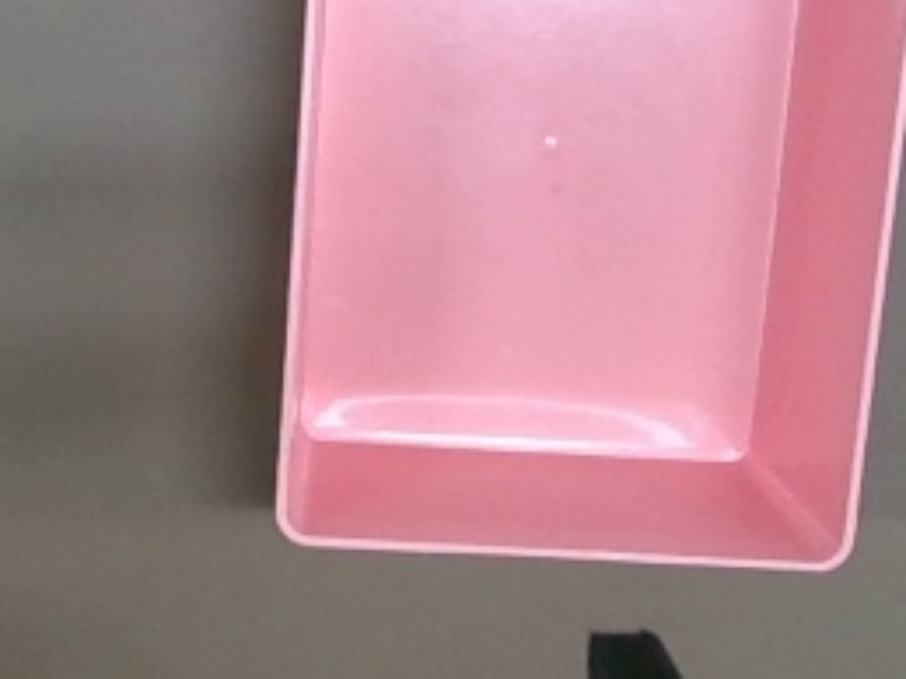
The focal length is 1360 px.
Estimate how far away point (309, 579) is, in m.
0.68
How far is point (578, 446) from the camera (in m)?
0.66
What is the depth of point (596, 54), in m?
0.64
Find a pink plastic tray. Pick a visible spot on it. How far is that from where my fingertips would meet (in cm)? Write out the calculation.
Where the fingertips would meet: pixel (192, 656), depth ≈ 16.4 cm
Pink plastic tray: pixel (610, 33), depth ≈ 63.4 cm
Forward = object depth − fingertip depth = 63.4 − 16.4 = 47.0 cm
Right of the fingertips ≈ 16.5 cm
Down from the fingertips ≈ -12.0 cm
Distance = √(forward² + right² + down²) = √(47.0² + 16.5² + (-12.0)²) = 51.2 cm
